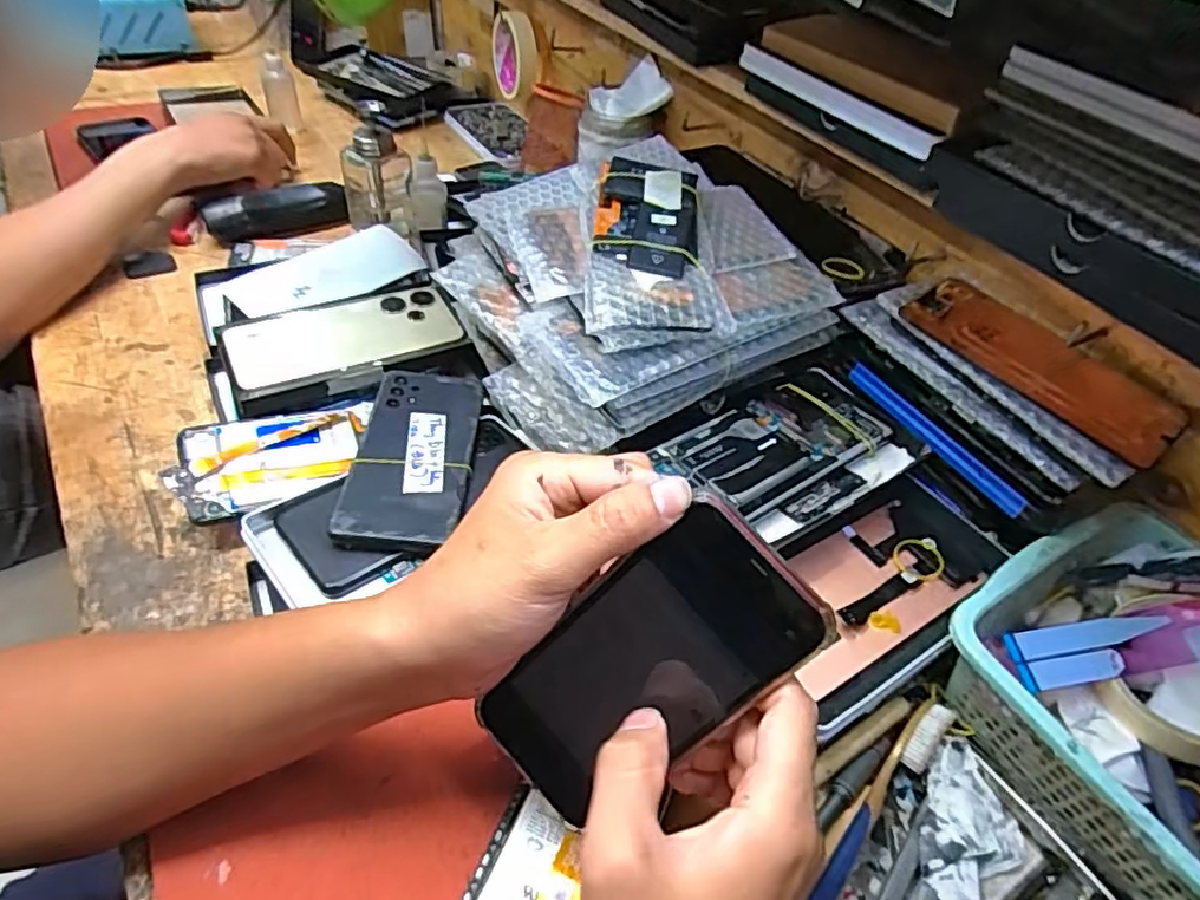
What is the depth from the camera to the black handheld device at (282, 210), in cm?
69.4
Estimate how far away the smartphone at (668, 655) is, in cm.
28.8
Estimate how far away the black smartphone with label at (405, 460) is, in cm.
46.4
